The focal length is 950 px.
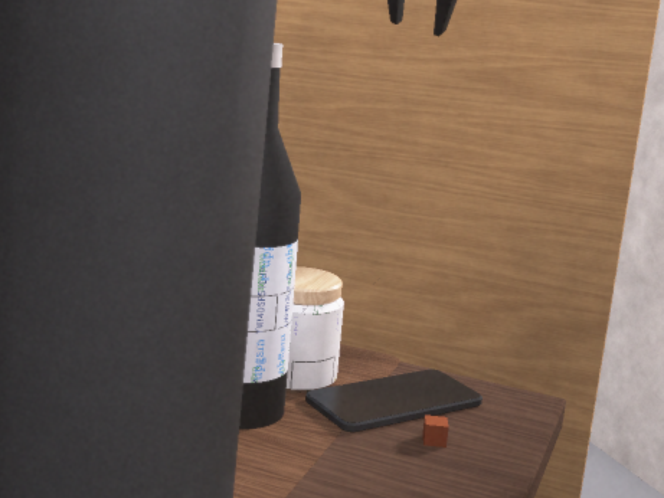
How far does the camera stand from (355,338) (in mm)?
1237

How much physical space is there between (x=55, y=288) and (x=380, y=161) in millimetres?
969

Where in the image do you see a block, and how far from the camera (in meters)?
[435,431], 0.758 meters

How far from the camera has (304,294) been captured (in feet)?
2.651

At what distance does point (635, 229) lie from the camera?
2.128m

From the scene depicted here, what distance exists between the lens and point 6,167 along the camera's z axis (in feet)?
0.707

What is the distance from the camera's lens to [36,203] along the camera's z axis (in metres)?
0.215

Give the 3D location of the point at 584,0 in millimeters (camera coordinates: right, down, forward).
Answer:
(276, -273, 1046)

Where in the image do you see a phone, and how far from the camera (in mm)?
(392, 399), 820 mm

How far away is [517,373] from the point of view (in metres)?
1.166

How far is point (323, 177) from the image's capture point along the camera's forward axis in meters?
1.205

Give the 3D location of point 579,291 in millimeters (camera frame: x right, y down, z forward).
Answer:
(287, 49, 1117)

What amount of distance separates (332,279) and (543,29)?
0.428 metres

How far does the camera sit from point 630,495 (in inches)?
81.33
